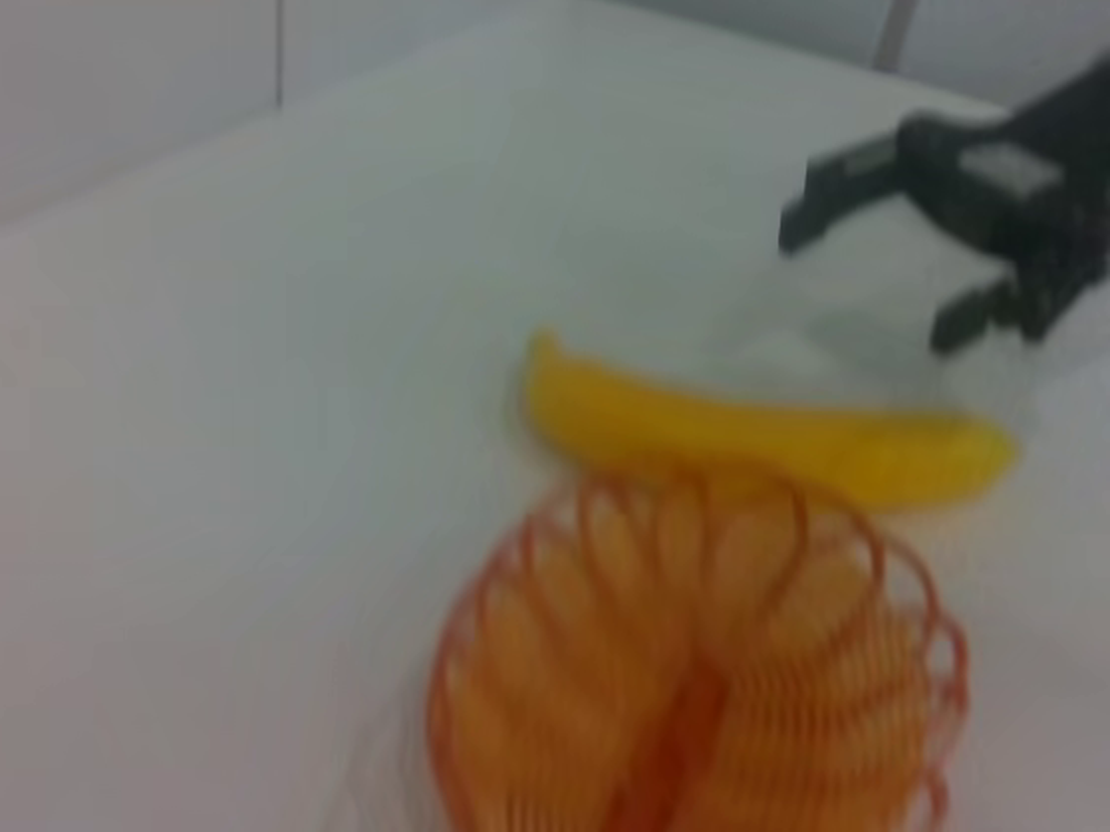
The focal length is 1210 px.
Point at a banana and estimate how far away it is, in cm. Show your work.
Location: (763, 437)
Edges: (524, 390), (991, 484)
Span in pixels = √((991 − 524)² + (484 − 390)²) = 476 px
Real span ≈ 17.4 cm
Depth = focal length × real span / span in pixels = 1210 × 17.4 / 476 = 44.2 cm
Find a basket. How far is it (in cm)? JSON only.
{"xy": [703, 676], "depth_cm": 35.0}
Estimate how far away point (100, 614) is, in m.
0.361
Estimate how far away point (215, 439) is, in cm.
43.6
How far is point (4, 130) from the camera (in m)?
0.529
